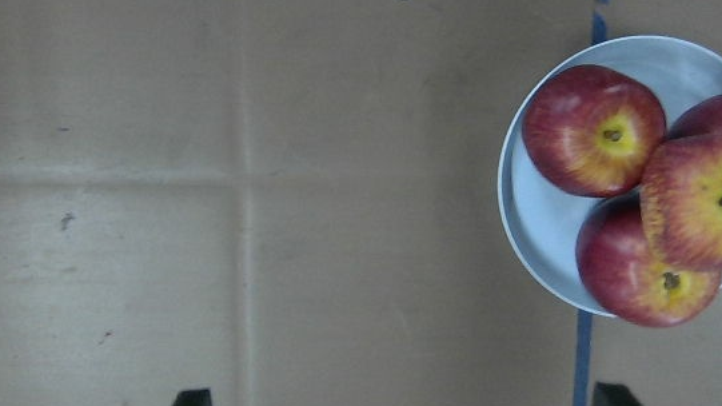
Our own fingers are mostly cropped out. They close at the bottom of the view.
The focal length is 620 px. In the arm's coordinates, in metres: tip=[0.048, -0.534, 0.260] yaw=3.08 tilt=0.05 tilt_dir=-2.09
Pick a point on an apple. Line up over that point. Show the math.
Apple: pixel (594, 124)
Spot straight below the gripper: (365, 244)
Gap right in the image ≈ 0.123 m
Gap up in the image ≈ 0.076 m
Image right, in the arm's axes = (cos(yaw), sin(yaw)) = (cos(3.08), sin(3.08)) = (-0.998, 0.062)
Image up, in the arm's axes = (-sin(yaw), cos(yaw)) = (-0.062, -0.998)
Move = gap right · image right + gap up · image up = 0.123 · (-0.998, 0.062) + 0.076 · (-0.062, -0.998) = (-0.127, -0.068) m
New position = tip + move = (0.048, -0.534) + (-0.127, -0.068) = (-0.079, -0.602) m
Length of the move = √((-0.127)² + (-0.068)²) = 0.144 m
Lined up to begin with (within 0.02 m)? 0.144 ≥ 0.02, so no
